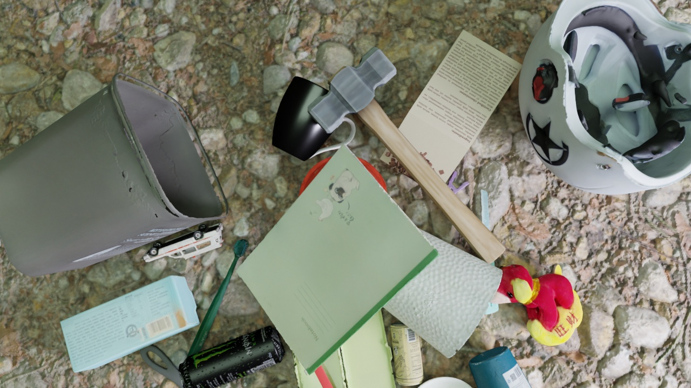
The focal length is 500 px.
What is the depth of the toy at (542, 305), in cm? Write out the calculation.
Endpoints: (492, 301), (580, 301)
True size ≈ 12.0 cm
Size in the image = 580 - 492 = 88 px
Depth = focal length * true size / size in the image = 500 * 12.0 / 88 = 68.2 cm
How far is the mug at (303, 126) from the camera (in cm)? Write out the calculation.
Endpoints: (321, 87), (288, 154)
True size ≈ 10.7 cm
Size in the image = sqrt((321 - 288)^2 + (154 - 87)^2) = 75 px
Depth = focal length * true size / size in the image = 500 * 10.7 / 75 = 71.3 cm
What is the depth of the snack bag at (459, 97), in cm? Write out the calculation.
Endpoints: (494, 48), (422, 156)
True size ≈ 18.3 cm
Size in the image = sqrt((494 - 422)^2 + (156 - 48)^2) = 130 px
Depth = focal length * true size / size in the image = 500 * 18.3 / 130 = 70.4 cm
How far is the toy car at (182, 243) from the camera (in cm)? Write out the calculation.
Endpoints: (143, 259), (223, 229)
True size ≈ 12.3 cm
Size in the image = sqrt((223 - 143)^2 + (259 - 229)^2) = 85 px
Depth = focal length * true size / size in the image = 500 * 12.3 / 85 = 72.4 cm
